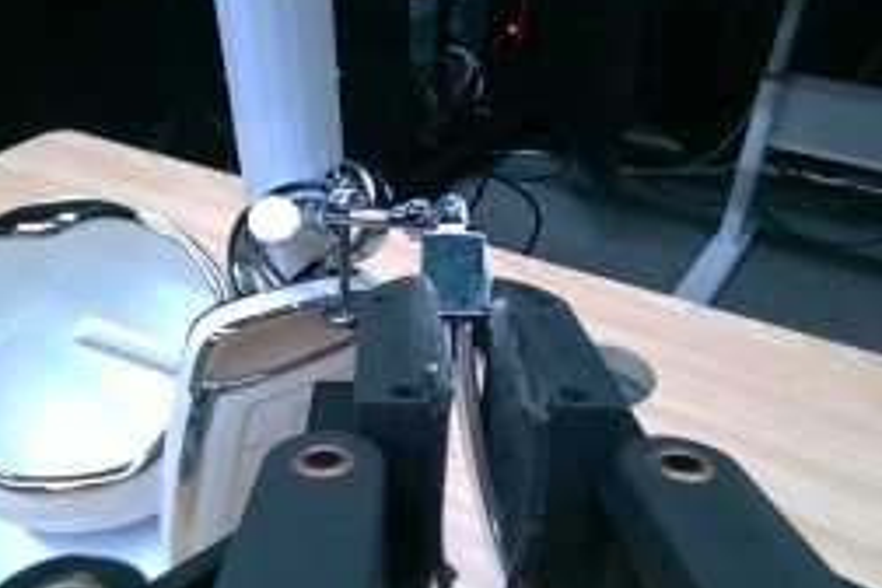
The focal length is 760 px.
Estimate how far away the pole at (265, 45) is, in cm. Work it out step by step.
True size ~ 2.0 cm
Edge pixels: (221, 49), (333, 41)
Apparent size = sqrt((333 - 221)**2 + (49 - 41)**2) = 112 px
Depth = focal length * true size / apparent size = 760 * 2.0 / 112 = 13.6 cm
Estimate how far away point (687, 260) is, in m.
1.671
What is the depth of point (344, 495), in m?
0.068
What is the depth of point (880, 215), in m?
1.789
